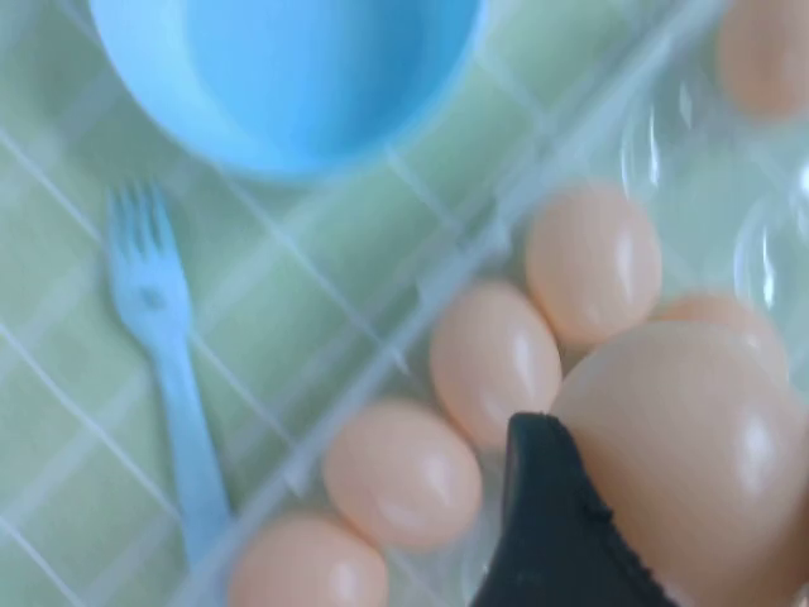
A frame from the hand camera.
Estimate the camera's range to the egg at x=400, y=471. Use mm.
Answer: 240 millimetres
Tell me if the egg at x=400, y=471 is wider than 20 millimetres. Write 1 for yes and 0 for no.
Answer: 1
